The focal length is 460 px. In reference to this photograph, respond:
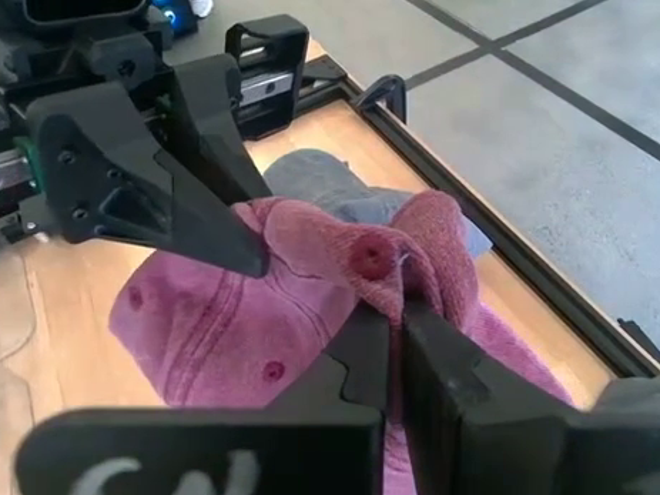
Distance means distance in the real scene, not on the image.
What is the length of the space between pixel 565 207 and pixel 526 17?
127.7 centimetres

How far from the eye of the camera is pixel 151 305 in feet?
0.56

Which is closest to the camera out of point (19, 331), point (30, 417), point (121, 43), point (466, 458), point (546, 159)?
point (466, 458)

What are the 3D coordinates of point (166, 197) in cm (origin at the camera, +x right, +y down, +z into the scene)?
(-5.3, -1.6, 15.2)

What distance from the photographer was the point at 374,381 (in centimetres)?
6.7

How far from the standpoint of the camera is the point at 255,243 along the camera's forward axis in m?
0.15

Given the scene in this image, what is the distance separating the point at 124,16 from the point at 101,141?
5.8 cm

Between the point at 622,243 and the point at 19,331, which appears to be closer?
the point at 19,331

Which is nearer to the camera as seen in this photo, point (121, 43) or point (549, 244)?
point (121, 43)

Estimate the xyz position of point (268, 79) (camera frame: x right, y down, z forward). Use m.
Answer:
(-0.030, -0.083, 0.230)

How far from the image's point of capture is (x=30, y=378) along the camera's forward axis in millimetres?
444

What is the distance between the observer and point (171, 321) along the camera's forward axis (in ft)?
0.54

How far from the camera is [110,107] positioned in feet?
0.50

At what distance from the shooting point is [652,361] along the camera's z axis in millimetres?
370

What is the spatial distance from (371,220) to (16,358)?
1.233 feet

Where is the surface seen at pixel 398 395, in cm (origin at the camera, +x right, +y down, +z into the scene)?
(1.4, 3.0, 9.3)

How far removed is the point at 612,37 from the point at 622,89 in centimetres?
39.9

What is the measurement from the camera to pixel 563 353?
397 millimetres

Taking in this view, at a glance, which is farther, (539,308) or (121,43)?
(539,308)

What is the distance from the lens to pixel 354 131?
1.976 feet

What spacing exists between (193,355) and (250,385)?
25mm

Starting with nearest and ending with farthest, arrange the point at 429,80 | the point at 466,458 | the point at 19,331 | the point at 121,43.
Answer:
the point at 466,458, the point at 121,43, the point at 19,331, the point at 429,80

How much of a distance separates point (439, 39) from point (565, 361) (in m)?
2.23
